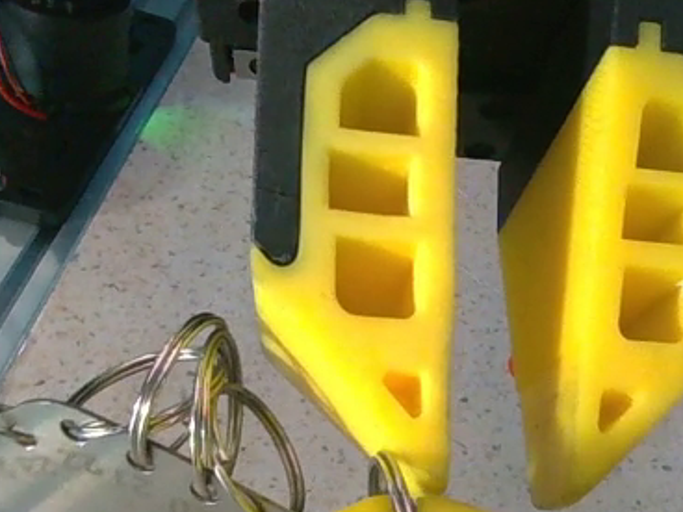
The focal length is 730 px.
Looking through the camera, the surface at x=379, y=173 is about 10 cm away.
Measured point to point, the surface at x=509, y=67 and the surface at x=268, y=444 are 21 cm apart.
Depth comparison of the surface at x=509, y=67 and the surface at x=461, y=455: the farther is the surface at x=461, y=455.
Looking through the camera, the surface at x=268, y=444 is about 30 cm away.
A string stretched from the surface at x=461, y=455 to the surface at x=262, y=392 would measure 9 cm.
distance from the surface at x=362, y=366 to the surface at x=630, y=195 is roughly 4 cm
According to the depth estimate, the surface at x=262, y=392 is 32 cm from the camera.
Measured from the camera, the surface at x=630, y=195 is 10 cm away.
